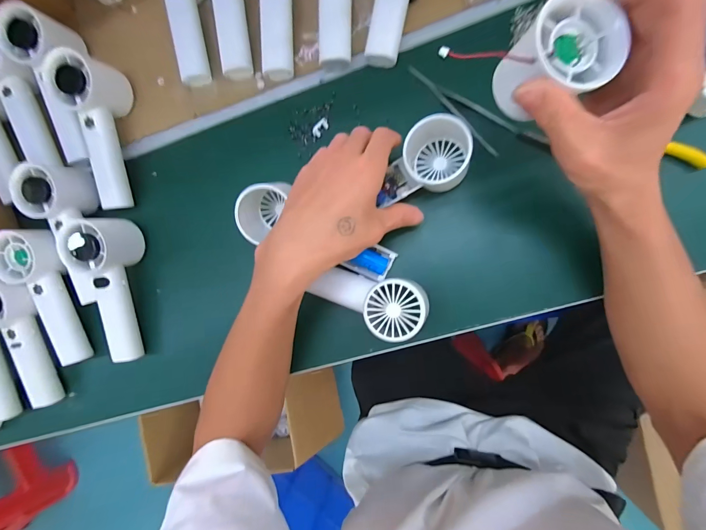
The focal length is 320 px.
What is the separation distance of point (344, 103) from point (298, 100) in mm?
52

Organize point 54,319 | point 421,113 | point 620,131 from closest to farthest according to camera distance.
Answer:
point 620,131 → point 421,113 → point 54,319

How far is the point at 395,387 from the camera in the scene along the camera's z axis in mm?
507

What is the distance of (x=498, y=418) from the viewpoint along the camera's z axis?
1.442 ft

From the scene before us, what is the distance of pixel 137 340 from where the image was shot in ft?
1.21

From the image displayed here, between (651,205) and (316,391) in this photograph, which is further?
(316,391)

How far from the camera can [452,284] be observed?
35.3 cm

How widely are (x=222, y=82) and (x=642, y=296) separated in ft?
1.49

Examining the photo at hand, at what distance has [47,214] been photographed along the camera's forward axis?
1.131ft

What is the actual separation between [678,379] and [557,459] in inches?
8.82

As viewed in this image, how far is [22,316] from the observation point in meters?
0.36

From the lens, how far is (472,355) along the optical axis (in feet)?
2.56

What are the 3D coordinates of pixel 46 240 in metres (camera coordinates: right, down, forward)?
(-0.337, -0.027, 0.349)

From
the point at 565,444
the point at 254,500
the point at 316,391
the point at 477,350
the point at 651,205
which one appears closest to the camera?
the point at 651,205

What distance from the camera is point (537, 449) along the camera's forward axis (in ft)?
1.38

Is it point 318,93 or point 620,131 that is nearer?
point 620,131

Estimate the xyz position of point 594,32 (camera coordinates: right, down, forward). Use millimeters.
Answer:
(144, -138, 189)

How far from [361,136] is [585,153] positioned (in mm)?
159

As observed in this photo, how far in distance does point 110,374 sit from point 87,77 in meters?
0.32

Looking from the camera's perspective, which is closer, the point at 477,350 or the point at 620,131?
the point at 620,131

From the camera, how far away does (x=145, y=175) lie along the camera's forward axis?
371 millimetres

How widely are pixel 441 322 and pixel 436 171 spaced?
0.16 m

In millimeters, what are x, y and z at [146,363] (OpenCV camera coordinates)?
(-244, 117, 376)
